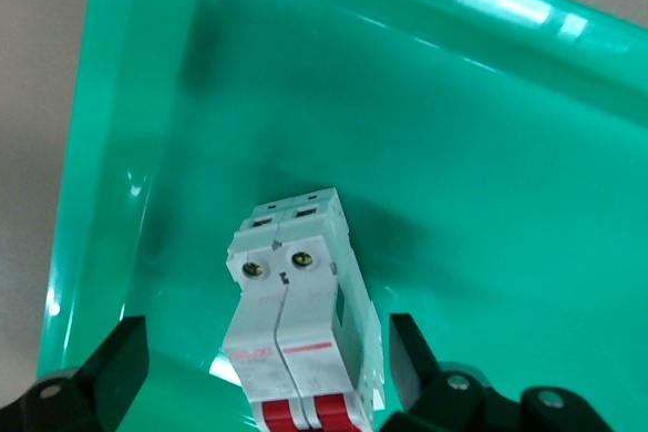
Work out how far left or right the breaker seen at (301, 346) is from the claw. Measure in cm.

right: 1.2 centimetres

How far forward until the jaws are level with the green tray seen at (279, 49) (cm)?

0.6 centimetres

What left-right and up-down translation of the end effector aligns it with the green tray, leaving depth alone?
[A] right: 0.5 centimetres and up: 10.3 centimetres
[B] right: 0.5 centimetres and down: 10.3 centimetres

A

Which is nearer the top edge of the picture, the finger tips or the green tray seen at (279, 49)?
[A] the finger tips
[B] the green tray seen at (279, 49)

B

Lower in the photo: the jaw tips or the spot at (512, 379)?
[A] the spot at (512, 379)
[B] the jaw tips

A

